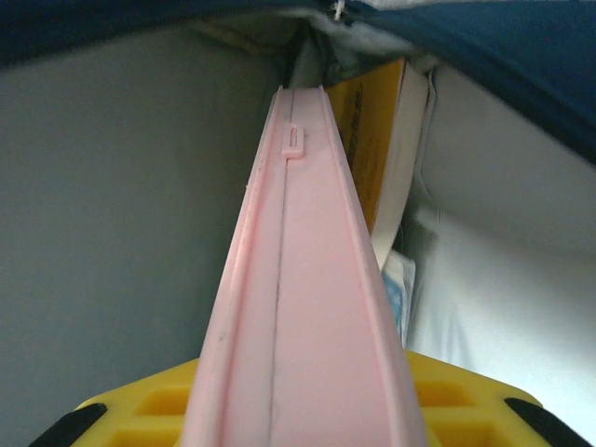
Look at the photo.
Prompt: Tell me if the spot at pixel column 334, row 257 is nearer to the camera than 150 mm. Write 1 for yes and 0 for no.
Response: 1

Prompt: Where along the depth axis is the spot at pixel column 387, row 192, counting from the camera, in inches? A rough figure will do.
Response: Roughly 8 in.

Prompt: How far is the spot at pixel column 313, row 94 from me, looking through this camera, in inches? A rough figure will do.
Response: Its depth is about 7 in.

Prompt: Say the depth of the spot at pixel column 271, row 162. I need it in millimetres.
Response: About 114 mm.

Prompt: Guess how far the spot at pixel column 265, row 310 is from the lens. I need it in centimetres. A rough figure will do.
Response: It's 7 cm away.

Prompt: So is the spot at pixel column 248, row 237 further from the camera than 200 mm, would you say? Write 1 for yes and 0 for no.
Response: 0

